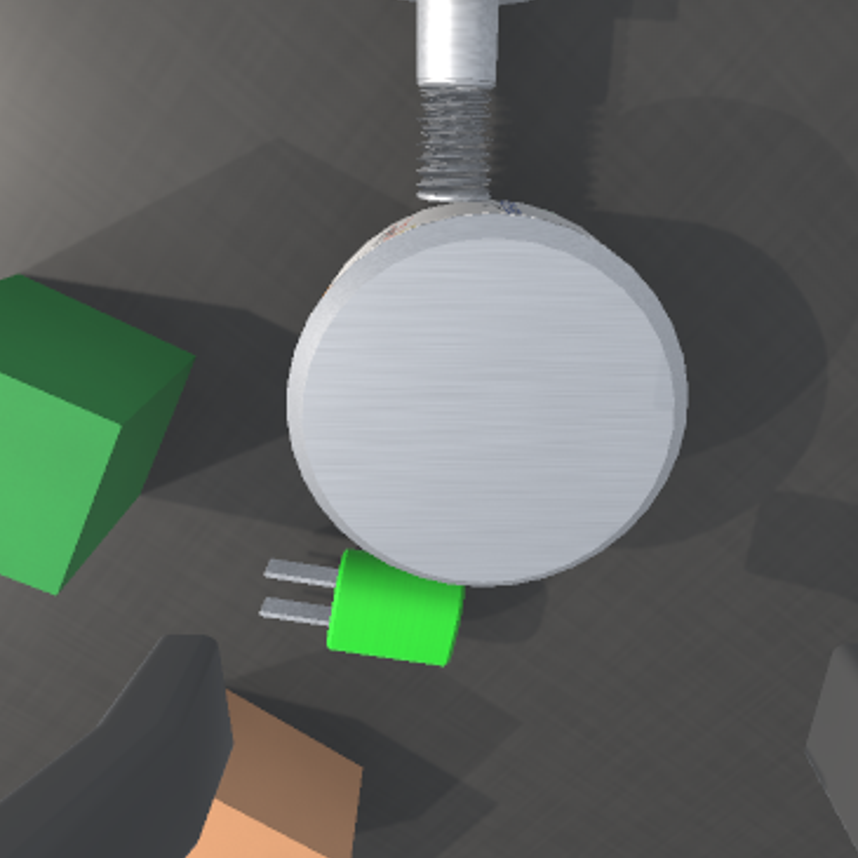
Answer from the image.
Find the depth of the plug seen at (374, 607).
(A) 55.5 inches
(B) 14.3 inches
(C) 28.1 inches
(D) 7.2 inches
D
I wonder which is closer to the gripper fingertips, the block seen at (264, 838) or the can seen at (485, 396).
(A) the can
(B) the block
A
the block seen at (10, 429) less than 2.5 inches from the end effector fingertips
(A) No
(B) Yes
A
How far would my fingertips travel in a straight line to get to the point at (243, 81)?
(A) 5.4 inches
(B) 20.1 inches
(C) 10.4 inches
(D) 38.9 inches
A
How much lateral travel brings the tool tip in line with the plug seen at (374, 607)?
(A) left: 1.2 inches
(B) right: 1.2 inches
A
